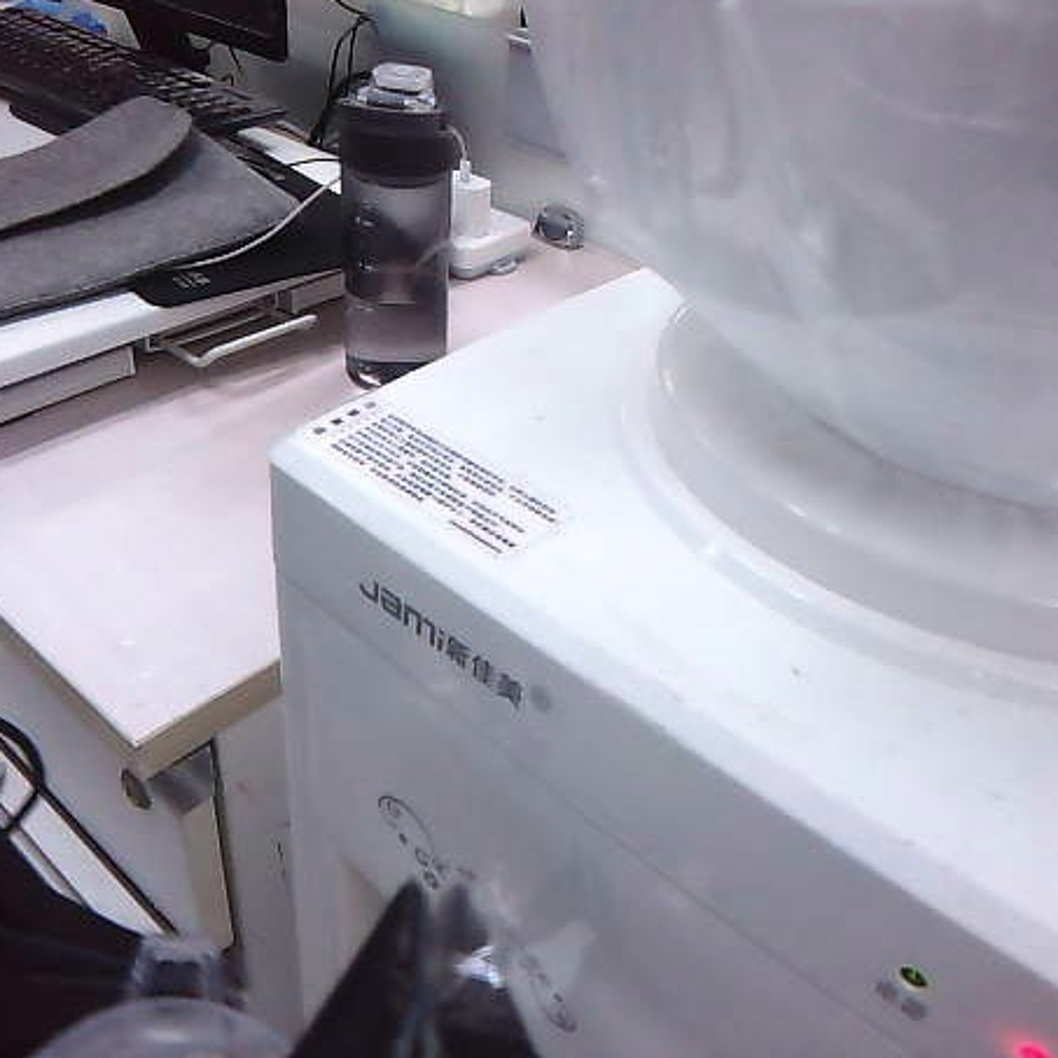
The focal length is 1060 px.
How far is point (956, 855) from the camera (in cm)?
20.4
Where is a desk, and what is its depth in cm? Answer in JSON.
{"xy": [68, 524], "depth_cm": 58.8}
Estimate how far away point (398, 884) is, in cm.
34.1
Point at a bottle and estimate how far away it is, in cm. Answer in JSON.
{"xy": [395, 227], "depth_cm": 66.3}
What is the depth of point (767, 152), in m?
0.197
